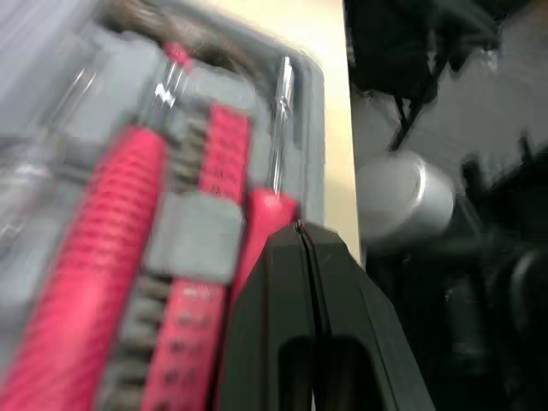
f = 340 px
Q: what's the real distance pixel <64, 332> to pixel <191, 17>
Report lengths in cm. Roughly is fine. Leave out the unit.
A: 15
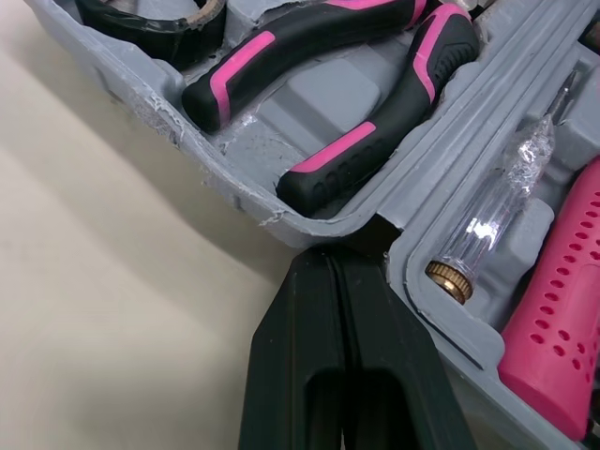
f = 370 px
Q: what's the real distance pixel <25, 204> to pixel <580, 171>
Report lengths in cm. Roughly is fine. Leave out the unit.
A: 17
